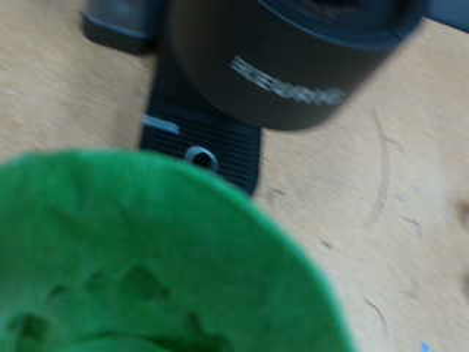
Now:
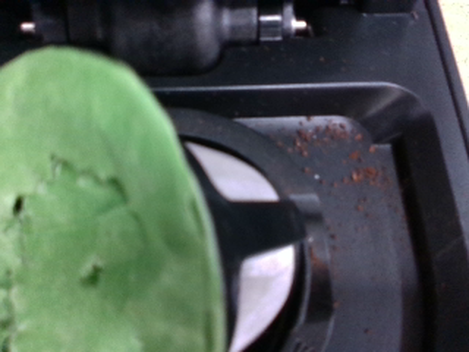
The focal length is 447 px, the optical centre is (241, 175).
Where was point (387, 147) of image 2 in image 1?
out of view
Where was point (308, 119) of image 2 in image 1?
out of view
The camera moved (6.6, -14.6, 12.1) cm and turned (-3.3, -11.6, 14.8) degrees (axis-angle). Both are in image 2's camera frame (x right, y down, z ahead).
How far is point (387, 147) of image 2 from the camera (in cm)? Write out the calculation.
Same point in image 1: out of view, so can't triangulate
Depth by eye ≈ 9.4 cm
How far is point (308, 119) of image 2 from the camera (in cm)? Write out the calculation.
Same point in image 1: out of view, so can't triangulate
Depth by eye ≈ 9.6 cm
